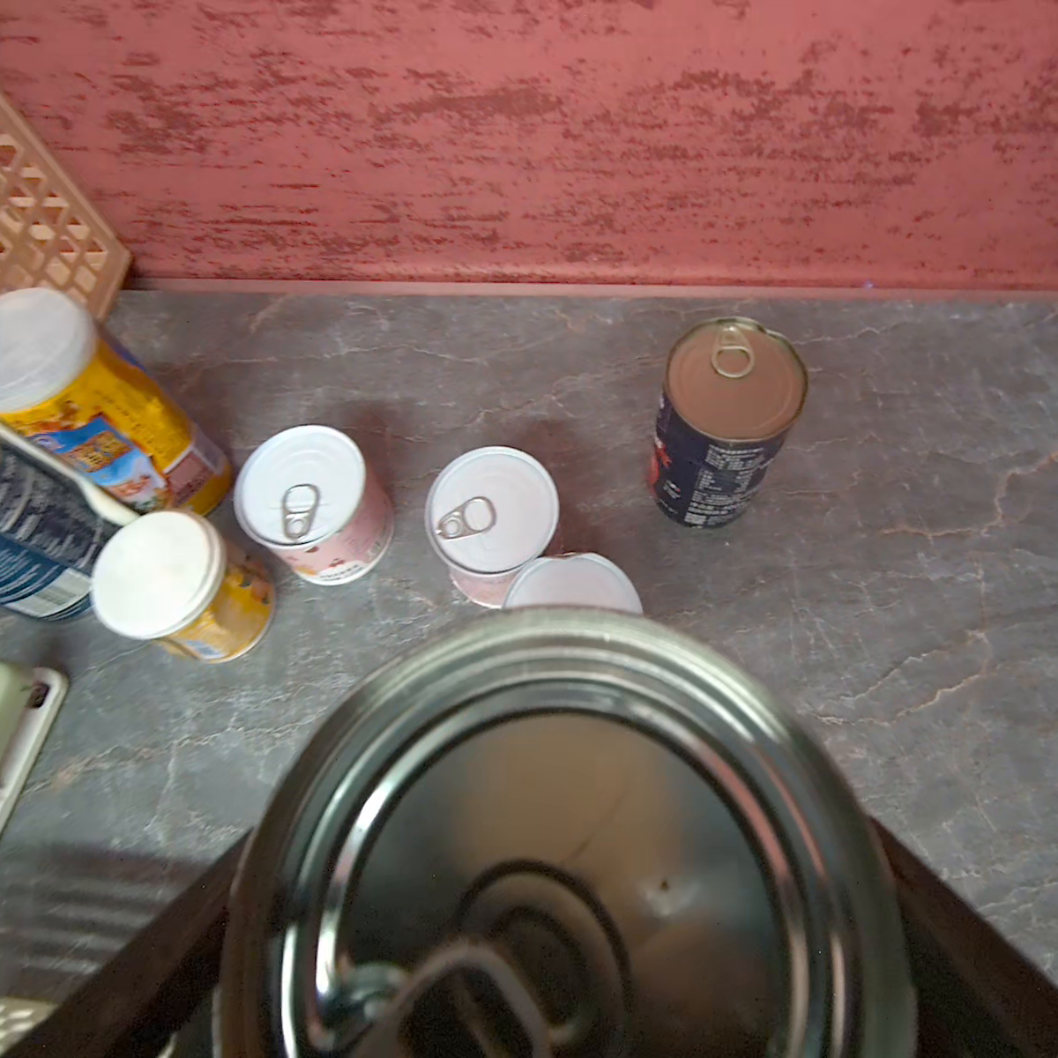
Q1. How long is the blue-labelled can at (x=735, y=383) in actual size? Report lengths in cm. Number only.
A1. 11.9

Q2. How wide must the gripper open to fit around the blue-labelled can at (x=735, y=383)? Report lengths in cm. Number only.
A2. 6.5

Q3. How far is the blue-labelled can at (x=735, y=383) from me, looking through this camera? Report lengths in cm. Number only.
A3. 31.1

